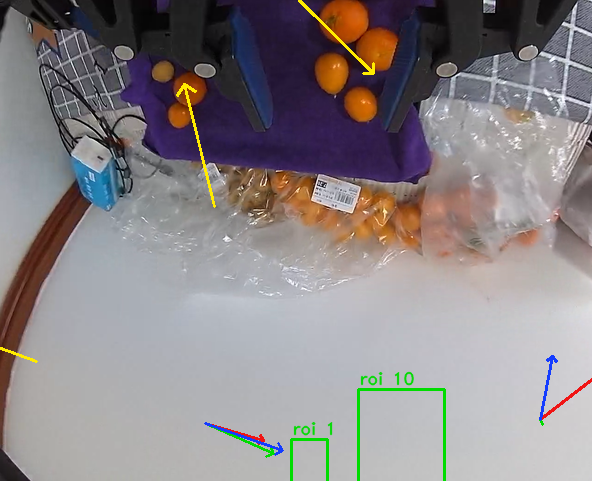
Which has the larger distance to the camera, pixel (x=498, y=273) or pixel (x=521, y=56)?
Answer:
pixel (x=498, y=273)
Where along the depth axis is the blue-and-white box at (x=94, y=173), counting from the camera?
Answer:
41.7 cm
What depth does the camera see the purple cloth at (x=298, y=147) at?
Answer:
31.6 cm
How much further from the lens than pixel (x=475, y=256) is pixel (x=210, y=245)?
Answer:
10.8 cm
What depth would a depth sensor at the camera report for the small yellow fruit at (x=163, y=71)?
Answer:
26.2 cm
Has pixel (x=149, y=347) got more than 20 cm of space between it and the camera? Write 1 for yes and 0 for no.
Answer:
1
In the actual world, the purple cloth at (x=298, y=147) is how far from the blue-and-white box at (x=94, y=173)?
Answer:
39.0 cm
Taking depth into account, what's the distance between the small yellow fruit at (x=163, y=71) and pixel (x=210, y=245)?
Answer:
25.0 cm
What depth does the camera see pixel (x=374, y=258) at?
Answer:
34.4 cm
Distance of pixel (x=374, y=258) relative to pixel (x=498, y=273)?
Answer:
21.7 cm
